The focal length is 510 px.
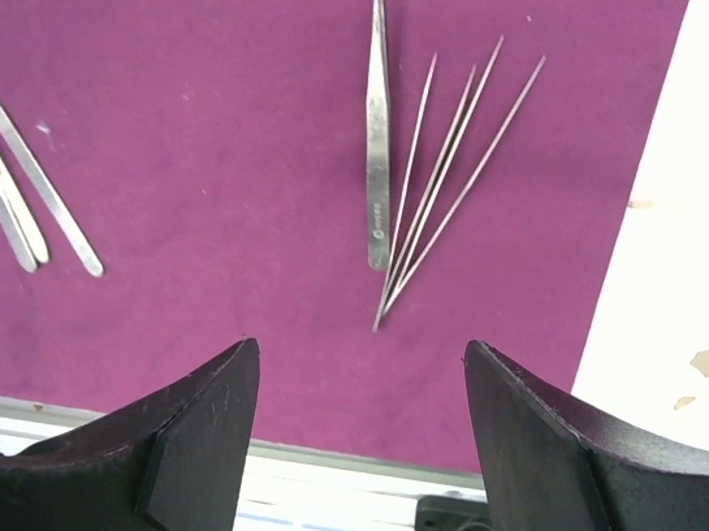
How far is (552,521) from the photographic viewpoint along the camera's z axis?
0.08 m

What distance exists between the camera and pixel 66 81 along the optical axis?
235mm

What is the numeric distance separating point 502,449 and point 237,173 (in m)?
0.18

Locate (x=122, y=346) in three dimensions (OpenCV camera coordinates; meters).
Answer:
(-0.139, 0.049, 0.307)

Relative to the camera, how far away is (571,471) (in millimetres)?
70

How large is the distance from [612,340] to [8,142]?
312 millimetres

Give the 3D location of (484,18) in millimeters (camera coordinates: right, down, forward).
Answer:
(48, -91, 190)

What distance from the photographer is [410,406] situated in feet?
0.93

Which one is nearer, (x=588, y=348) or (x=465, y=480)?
(x=588, y=348)

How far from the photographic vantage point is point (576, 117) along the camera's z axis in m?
0.20

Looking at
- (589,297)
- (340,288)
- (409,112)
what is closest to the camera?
(409,112)

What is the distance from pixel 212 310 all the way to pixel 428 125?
15.1 centimetres

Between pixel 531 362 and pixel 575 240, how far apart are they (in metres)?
0.07

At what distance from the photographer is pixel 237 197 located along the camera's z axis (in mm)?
245

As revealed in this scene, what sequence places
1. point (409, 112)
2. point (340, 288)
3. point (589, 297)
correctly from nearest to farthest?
point (409, 112), point (589, 297), point (340, 288)

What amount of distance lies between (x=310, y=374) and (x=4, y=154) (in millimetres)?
193

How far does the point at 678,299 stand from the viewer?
227mm

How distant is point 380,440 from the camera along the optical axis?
0.986 feet

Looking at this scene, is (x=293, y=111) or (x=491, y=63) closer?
(x=491, y=63)

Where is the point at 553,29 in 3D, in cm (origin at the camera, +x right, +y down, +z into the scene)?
(7.2, -8.6, 18.7)

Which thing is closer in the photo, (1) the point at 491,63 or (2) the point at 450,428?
(1) the point at 491,63

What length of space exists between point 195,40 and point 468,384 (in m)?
0.18

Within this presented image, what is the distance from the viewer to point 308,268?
0.837 feet
